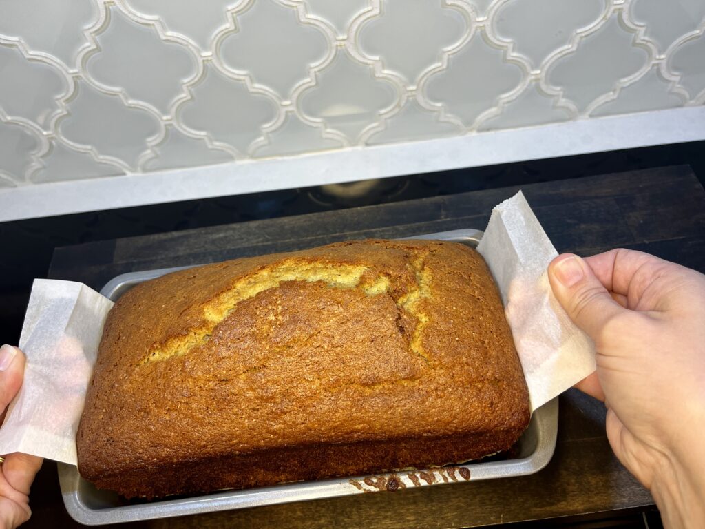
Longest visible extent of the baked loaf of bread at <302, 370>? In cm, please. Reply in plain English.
Tip to tip, the baked loaf of bread at <302, 370> measures about 22.0 centimetres.

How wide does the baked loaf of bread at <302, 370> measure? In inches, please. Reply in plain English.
The width of the baked loaf of bread at <302, 370> is 4.6 inches.

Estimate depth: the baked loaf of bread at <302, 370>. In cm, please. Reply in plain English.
The baked loaf of bread at <302, 370> lies at roughly 41.2 centimetres from the camera.

